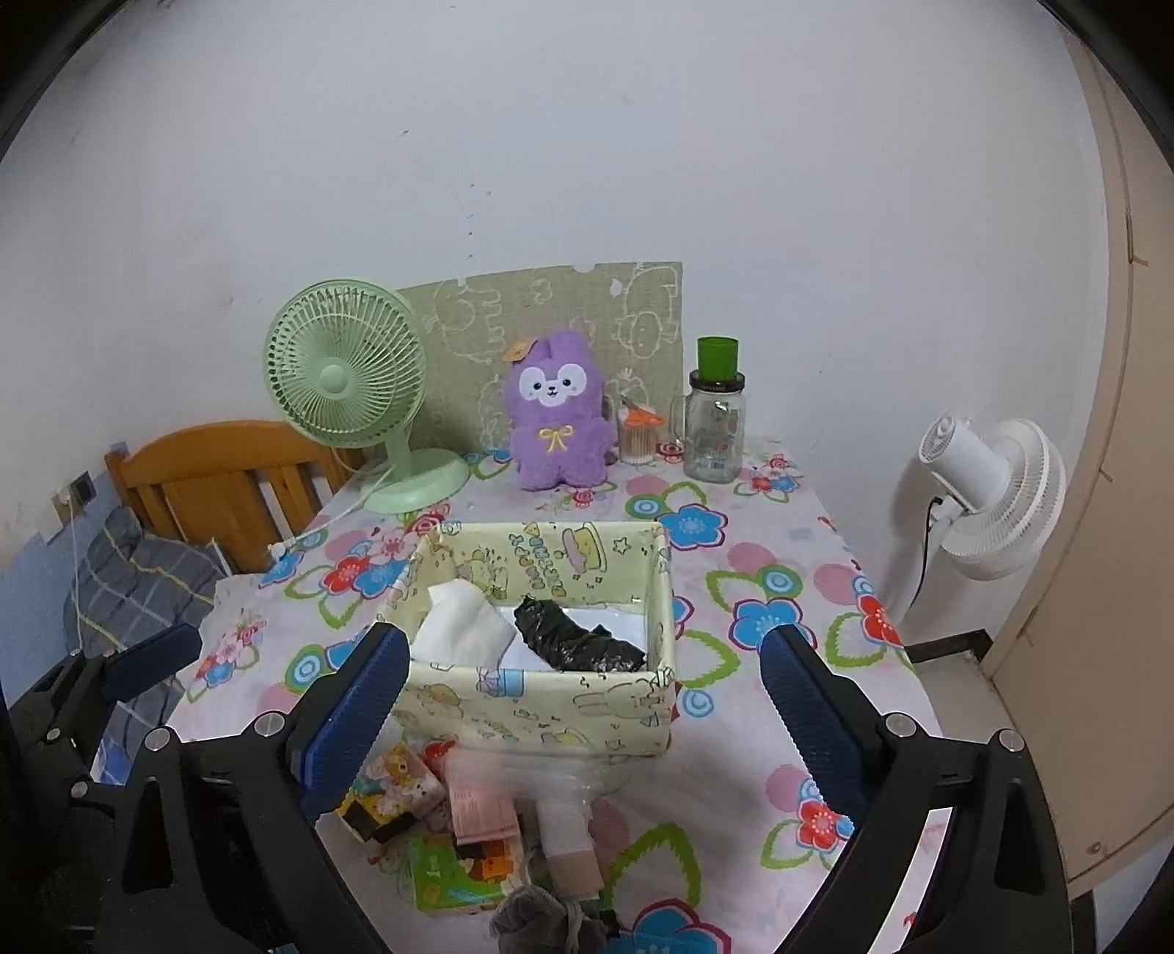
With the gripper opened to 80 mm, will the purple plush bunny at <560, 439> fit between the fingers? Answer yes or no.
No
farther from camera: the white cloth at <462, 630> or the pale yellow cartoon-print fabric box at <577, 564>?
The pale yellow cartoon-print fabric box
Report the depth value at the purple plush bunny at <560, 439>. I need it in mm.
Approximately 576 mm
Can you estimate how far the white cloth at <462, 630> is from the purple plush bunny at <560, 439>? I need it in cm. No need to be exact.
Approximately 32 cm
